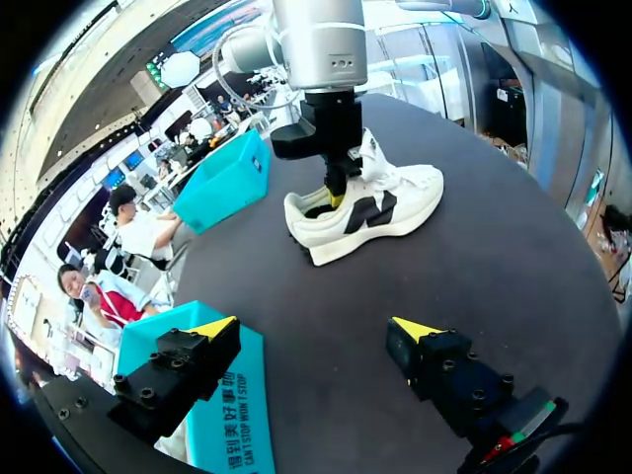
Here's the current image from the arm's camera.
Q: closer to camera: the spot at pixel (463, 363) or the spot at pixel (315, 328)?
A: the spot at pixel (463, 363)
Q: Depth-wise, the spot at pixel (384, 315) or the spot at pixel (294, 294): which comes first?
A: the spot at pixel (384, 315)
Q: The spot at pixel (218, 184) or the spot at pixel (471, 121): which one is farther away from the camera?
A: the spot at pixel (471, 121)
